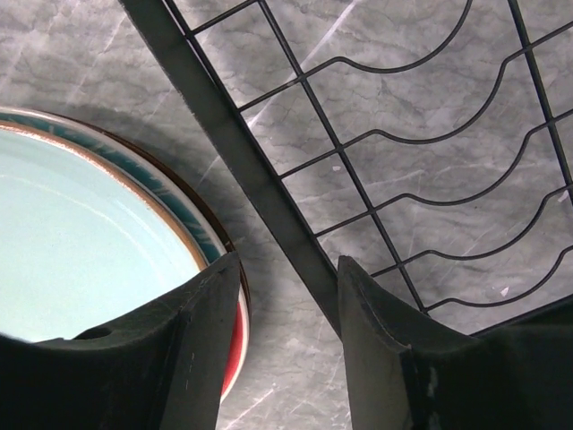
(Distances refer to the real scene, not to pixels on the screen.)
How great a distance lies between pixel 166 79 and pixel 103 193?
67mm

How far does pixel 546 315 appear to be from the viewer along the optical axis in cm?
21.0

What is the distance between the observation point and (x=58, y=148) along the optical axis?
15.0 cm

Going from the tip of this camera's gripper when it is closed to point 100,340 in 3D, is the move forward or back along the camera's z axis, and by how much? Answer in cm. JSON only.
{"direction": "back", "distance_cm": 8.3}

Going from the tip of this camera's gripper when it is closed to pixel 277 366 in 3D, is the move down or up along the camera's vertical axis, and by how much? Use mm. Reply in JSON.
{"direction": "down", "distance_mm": 85}

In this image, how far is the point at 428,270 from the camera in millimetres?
232

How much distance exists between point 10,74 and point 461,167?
0.234 m

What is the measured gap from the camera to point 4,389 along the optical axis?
0.037 meters

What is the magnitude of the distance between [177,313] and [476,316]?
220 millimetres

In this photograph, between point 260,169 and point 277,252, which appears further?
point 277,252

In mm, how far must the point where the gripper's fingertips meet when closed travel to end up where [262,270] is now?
88

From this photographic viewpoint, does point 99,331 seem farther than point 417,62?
No

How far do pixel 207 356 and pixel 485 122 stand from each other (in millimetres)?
178

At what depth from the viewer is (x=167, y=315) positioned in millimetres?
86

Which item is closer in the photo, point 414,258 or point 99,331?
point 99,331

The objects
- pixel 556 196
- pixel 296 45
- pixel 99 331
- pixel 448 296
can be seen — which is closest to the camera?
pixel 99 331

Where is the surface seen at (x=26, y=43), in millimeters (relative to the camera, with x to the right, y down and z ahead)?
(-123, -81, 187)

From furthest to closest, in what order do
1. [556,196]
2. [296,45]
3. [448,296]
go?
[448,296] > [556,196] > [296,45]

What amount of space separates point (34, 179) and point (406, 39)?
0.578ft

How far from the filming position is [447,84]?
0.619ft

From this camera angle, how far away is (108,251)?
0.183 meters

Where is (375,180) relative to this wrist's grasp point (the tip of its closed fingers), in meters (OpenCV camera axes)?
(0.048, -0.037, 0.060)

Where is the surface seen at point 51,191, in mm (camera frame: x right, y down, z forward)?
(-100, -10, 168)

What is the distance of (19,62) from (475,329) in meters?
0.299

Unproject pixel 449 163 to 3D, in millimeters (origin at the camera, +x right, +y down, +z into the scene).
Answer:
(88, -28, 205)

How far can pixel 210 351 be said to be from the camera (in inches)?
3.88

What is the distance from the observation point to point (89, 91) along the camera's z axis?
0.640 ft
